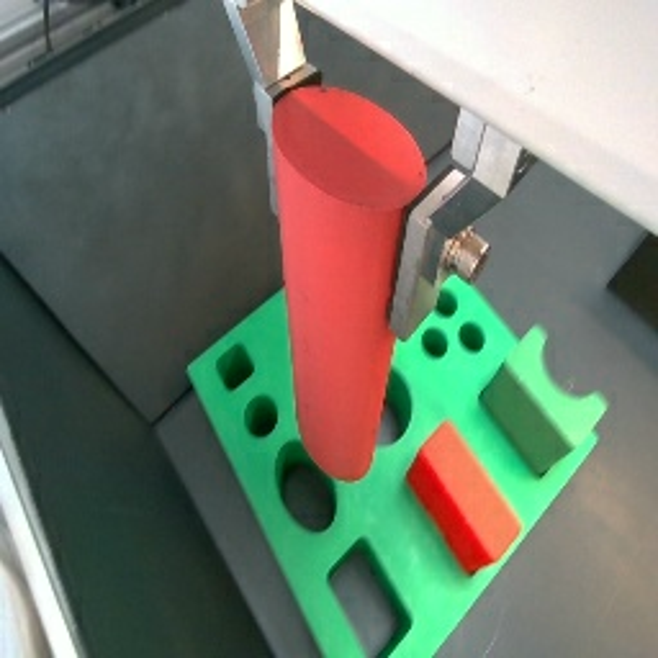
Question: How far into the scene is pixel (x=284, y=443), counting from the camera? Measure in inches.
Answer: 12.0 in.

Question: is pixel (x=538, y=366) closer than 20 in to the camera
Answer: Yes.

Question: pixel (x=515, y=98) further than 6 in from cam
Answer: No.

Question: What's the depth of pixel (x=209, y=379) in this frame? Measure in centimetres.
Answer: 32.4 cm.

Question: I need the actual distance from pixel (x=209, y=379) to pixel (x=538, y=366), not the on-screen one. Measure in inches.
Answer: 9.5 in.

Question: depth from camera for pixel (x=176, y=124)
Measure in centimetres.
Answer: 33.3 cm.

